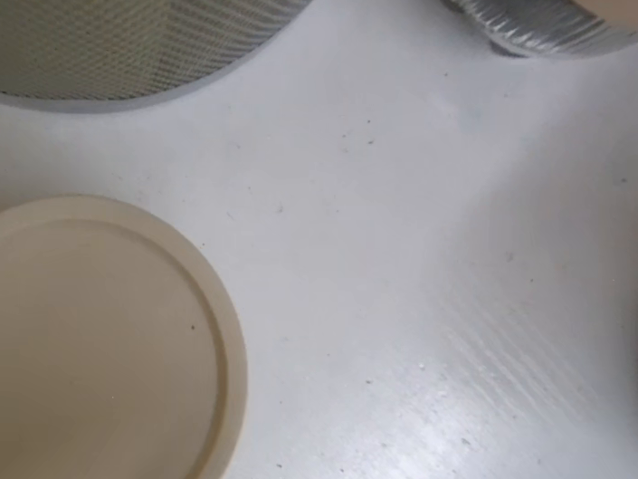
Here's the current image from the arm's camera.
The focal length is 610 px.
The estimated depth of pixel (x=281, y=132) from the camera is 22.4 centimeters.
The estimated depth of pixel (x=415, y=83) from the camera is 24.1 centimeters.
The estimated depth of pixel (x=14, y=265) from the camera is 11.9 centimeters.
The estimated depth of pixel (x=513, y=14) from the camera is 22.1 centimeters.
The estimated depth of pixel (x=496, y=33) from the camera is 23.1 centimeters.
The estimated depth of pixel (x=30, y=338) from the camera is 11.9 centimeters.
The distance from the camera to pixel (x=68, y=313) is 12.3 centimeters.
